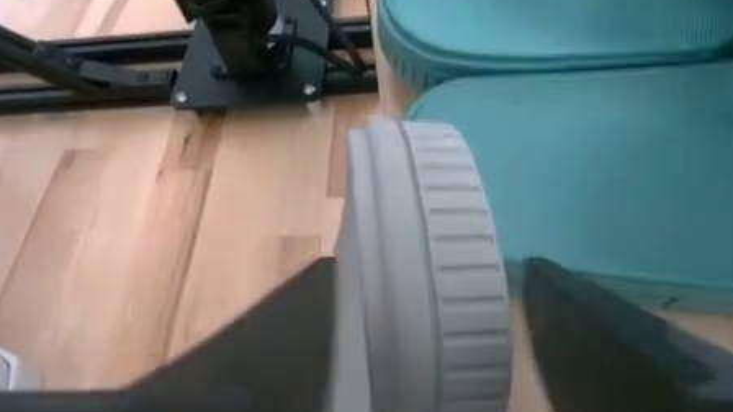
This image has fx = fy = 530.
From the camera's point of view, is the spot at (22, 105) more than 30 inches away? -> no
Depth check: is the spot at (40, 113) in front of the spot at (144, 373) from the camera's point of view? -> no
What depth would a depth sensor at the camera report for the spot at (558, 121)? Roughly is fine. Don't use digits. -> eight inches
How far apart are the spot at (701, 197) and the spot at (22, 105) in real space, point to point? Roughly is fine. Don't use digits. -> twenty-one inches
